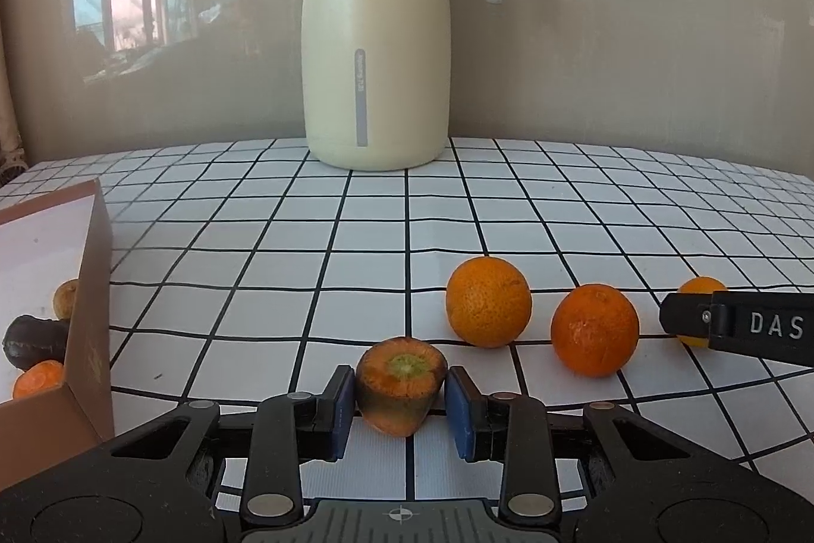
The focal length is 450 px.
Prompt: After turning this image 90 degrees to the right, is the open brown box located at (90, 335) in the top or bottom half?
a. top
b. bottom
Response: a. top

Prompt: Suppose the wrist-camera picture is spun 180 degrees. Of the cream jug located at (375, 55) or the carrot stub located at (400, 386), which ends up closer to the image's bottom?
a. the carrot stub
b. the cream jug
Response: b. the cream jug

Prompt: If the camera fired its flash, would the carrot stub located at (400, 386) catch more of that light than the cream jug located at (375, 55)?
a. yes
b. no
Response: a. yes

